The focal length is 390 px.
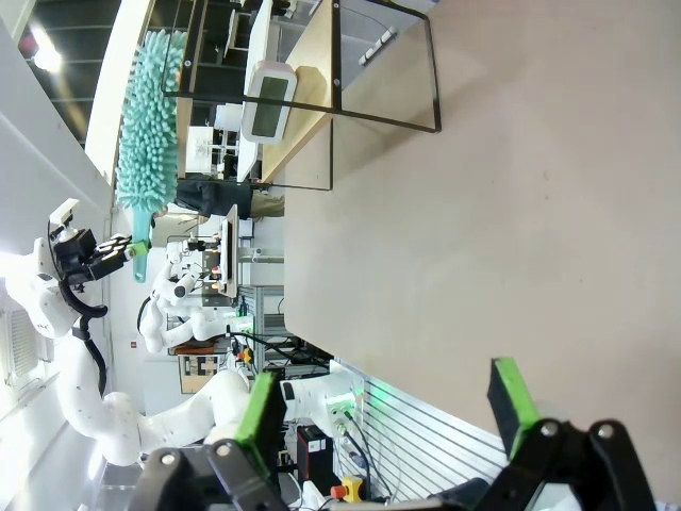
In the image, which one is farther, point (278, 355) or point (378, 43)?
point (278, 355)

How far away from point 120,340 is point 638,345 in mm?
6661

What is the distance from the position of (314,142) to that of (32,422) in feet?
10.748

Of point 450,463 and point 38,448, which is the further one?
point 38,448

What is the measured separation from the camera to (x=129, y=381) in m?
5.536

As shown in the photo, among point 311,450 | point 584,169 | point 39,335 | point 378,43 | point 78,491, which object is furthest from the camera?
point 78,491

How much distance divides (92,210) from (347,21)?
4272 millimetres

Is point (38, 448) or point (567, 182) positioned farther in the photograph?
point (38, 448)

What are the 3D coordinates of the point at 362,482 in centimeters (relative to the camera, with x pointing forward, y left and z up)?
(94.5, -5.9, -61.7)

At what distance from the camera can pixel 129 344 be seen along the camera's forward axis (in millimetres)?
5542

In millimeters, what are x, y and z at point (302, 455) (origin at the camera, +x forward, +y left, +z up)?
(2255, 252, -1252)

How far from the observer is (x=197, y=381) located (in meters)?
3.368

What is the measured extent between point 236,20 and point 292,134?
473.0 cm

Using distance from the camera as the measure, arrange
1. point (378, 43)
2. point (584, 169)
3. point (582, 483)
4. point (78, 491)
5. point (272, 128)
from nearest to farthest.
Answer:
point (582, 483) < point (584, 169) < point (272, 128) < point (378, 43) < point (78, 491)

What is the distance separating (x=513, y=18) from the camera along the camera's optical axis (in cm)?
35.0

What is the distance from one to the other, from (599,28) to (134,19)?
658.6cm

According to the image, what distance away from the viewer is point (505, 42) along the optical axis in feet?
1.202

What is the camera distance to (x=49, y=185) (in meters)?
2.924

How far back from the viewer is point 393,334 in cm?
61.0

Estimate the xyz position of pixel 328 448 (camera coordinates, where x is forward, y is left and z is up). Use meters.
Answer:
(2.151, 0.081, -1.143)

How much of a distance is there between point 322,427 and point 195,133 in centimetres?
485.6

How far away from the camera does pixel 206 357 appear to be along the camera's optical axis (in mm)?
3401

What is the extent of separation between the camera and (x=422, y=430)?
0.753 meters
